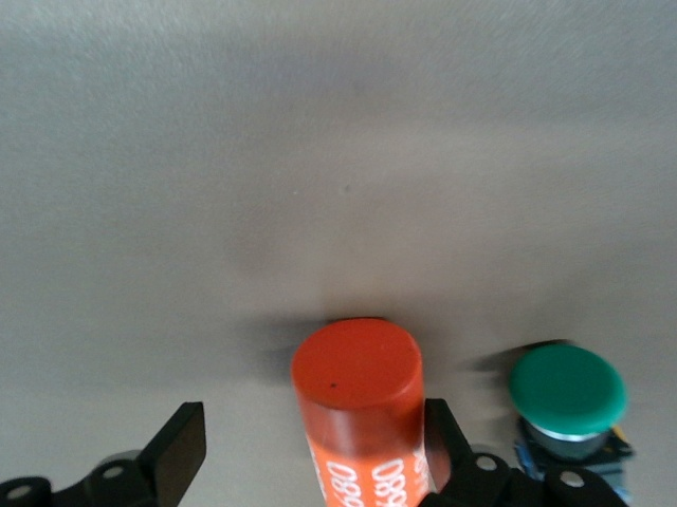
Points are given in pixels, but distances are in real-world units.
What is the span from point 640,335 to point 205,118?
17.8 centimetres

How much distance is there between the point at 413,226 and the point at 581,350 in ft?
0.270

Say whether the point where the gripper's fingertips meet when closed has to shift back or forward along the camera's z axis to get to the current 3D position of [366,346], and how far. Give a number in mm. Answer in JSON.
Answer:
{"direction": "back", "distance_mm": 19}

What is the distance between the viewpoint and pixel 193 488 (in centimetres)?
21.8

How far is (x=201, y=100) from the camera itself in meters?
0.123

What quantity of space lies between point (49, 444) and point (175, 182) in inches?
6.54

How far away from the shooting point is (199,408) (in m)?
0.147

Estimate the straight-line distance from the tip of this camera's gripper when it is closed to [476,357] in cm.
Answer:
6.9

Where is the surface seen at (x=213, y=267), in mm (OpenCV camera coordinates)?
(-48, 4, 151)

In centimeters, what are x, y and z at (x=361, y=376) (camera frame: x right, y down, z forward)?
(0.6, 3.9, 13.5)

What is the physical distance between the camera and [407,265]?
0.148 meters

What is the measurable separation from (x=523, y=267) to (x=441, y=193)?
0.139 feet

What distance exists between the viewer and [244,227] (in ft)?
0.469

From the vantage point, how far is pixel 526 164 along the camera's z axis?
128 millimetres

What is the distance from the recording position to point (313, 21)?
0.112 m

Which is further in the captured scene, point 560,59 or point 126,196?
point 126,196

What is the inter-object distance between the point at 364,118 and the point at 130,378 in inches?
5.91

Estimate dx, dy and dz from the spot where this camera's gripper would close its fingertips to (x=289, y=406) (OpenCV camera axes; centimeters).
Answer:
(-1.3, 0.5, 2.1)

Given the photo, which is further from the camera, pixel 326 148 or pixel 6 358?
pixel 6 358

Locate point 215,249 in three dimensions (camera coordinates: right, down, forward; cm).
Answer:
(-4.6, -0.3, 14.8)

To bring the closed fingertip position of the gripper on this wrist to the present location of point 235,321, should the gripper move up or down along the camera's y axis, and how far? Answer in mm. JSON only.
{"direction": "up", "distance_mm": 37}

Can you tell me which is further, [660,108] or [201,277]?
[201,277]

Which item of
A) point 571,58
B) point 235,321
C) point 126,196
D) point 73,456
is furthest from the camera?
point 73,456

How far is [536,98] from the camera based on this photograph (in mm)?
119

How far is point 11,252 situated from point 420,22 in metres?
0.163

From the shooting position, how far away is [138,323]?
16.6cm

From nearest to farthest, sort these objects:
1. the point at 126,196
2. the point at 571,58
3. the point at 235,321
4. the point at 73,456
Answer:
the point at 571,58, the point at 126,196, the point at 235,321, the point at 73,456
